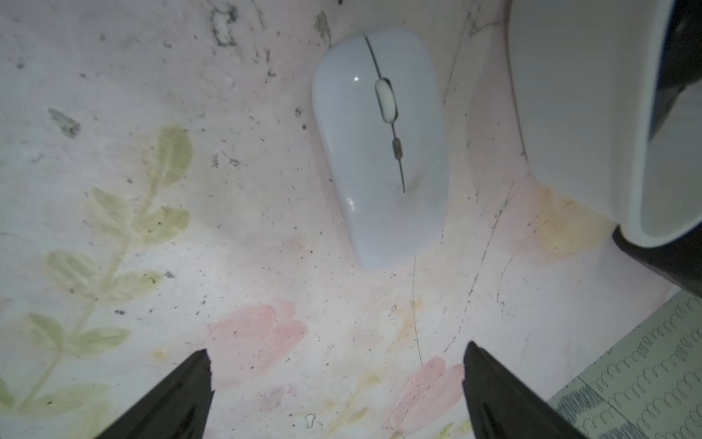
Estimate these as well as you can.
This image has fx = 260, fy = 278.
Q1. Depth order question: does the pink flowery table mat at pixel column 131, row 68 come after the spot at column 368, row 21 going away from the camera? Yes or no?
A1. No

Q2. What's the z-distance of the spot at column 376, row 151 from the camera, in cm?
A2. 10.9 cm

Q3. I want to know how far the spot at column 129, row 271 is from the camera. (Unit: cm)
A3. 11.6 cm

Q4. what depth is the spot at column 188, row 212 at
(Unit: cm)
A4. 11.5 cm

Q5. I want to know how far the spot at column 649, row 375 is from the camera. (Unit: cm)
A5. 43.7 cm

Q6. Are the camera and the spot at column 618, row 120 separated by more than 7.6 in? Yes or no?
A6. No

